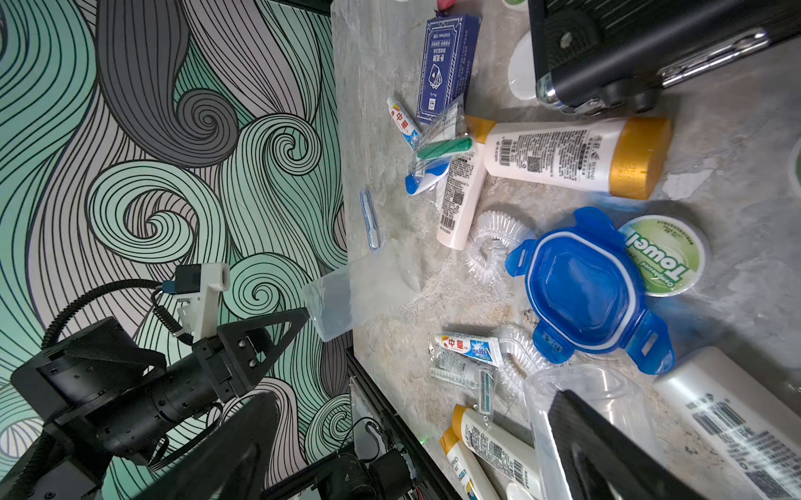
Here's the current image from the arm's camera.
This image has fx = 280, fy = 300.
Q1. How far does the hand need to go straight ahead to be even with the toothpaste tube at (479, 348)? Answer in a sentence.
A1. Along the gripper's pointing direction, the toothpaste tube at (479, 348) lies ahead of the fingertips by 6.2 inches.

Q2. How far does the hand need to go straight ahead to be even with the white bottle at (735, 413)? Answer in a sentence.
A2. Along the gripper's pointing direction, the white bottle at (735, 413) lies ahead of the fingertips by 1.1 inches.

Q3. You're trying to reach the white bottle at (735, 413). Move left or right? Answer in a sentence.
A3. Aligning the TCP with the white bottle at (735, 413) requires a shift to the right.

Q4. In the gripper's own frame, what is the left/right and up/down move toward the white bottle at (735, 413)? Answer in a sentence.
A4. Move the gripper 6.3 inches to the right and 1.7 inches down.

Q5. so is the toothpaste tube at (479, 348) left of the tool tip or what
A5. no

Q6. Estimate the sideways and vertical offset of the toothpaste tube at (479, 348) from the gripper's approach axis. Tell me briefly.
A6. Go 2.9 inches to the right and 5.2 inches down.

